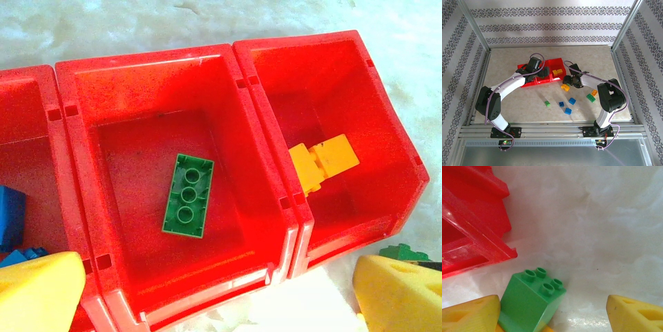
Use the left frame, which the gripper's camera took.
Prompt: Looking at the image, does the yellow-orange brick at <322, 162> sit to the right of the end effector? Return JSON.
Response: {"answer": true}

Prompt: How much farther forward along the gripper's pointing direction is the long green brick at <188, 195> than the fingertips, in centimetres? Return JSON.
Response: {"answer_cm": 12.2}

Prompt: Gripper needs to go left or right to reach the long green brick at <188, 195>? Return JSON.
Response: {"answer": "left"}

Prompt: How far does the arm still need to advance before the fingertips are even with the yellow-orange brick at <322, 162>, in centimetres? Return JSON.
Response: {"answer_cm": 15.1}

